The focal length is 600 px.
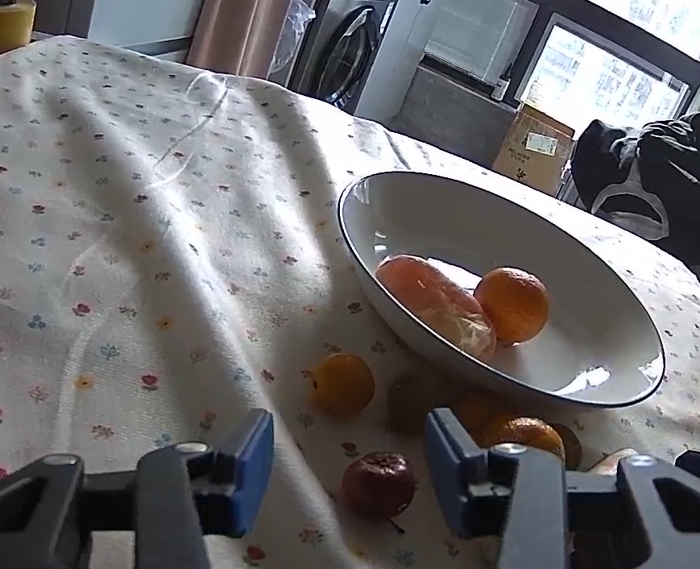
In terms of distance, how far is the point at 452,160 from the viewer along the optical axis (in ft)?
1.835

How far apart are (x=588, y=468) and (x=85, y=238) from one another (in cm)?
27.1

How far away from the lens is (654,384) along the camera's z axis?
281mm

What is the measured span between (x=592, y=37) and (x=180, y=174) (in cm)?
269.0

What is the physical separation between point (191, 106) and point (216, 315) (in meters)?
0.265

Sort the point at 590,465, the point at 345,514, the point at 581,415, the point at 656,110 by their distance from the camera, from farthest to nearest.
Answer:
the point at 656,110
the point at 581,415
the point at 590,465
the point at 345,514

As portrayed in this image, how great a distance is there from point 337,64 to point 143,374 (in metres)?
1.823

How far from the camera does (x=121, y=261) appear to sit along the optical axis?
269 mm

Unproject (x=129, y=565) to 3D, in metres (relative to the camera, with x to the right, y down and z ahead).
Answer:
(-0.067, 0.085, 0.159)

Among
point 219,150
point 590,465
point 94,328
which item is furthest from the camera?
point 219,150

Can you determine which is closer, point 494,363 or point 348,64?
point 494,363

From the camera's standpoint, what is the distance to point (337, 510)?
20.4 cm

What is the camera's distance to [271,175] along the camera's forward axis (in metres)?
0.400

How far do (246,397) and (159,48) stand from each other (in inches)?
41.81

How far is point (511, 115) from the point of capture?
8.646ft

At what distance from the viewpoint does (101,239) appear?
0.906 ft

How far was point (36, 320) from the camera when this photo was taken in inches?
8.64

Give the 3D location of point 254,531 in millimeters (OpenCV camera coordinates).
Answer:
(-32, 82, 186)

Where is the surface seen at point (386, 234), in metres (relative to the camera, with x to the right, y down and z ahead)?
(0.021, -0.030, 0.353)

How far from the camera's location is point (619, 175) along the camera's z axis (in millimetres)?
1211

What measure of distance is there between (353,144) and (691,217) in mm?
963

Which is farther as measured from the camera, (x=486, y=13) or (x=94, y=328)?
(x=486, y=13)

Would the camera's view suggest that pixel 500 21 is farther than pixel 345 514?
Yes
